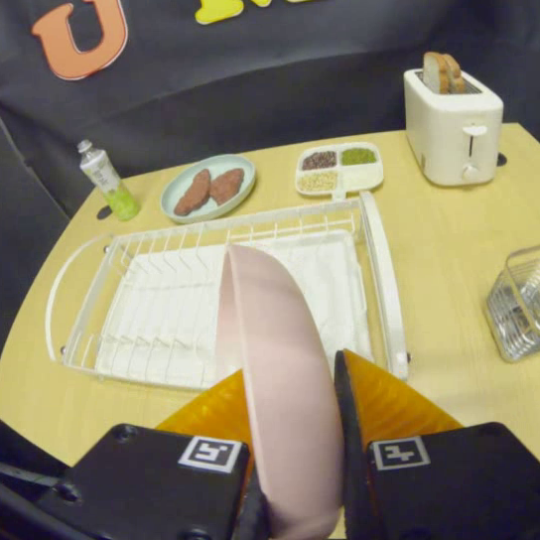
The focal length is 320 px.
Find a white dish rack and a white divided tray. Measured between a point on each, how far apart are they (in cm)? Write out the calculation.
White dish rack: at (175, 297), depth ≈ 42.8 cm
White divided tray: at (338, 168), depth ≈ 58.5 cm
Offset in the image plane ≈ 35.0 cm
Depth offset = 58.5 − 42.8 = 15.7 cm
Distance = √(offset in the image plane² + depth offset²) = √(35.0² + 15.7²) = 38.4 cm
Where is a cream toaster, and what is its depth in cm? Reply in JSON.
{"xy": [452, 125], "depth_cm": 41.2}
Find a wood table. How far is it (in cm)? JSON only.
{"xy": [463, 262], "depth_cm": 38.7}
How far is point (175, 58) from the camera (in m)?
0.594
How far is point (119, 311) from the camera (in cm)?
42.3
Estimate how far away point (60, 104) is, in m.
0.607
